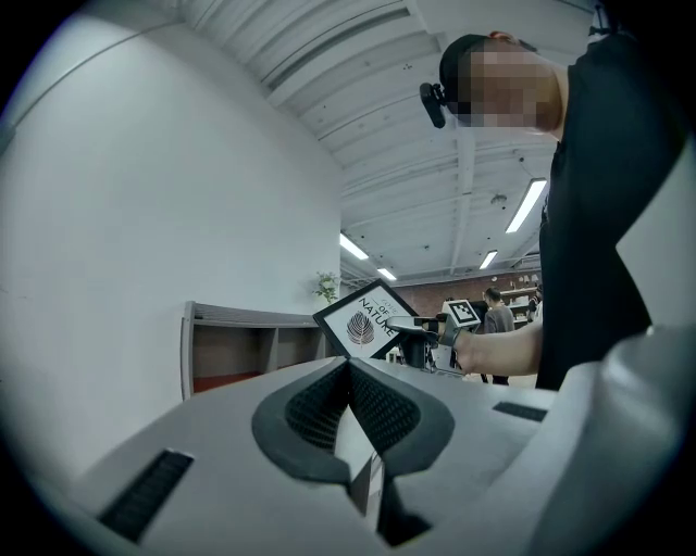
Out of point [332, 130] and point [487, 239], which is closer in? Answer in a sentence.
Answer: Weighing point [332, 130] against point [487, 239] for camera distance, the nearer is point [332, 130].
Which is nearer in depth, point [459, 257] or point [380, 241]? Answer in a sentence.
Answer: Between point [380, 241] and point [459, 257], the nearer to the camera turns out to be point [380, 241].
What's the depth of point [409, 230] in this frame? Answer in a sentence.
Answer: The estimated depth of point [409, 230] from the camera is 3.19 m.
Please report the distance between the lens and point [231, 156]. Answer in a sentence.
Answer: Seen from the camera, point [231, 156] lies at a depth of 0.59 m.
Less than 2 m between the lens and point [294, 143]?
Answer: yes
Judging from the image, how far is point [459, 257] from point [332, 130]? Answer in a sentence.
Answer: The vector from point [459, 257] to point [332, 130] has a length of 4.76 m.
If you stretched a string from point [380, 241] straight to point [231, 156], how long would it be? Answer in a sentence.
Answer: The distance separating point [380, 241] and point [231, 156] is roughly 3.34 m.
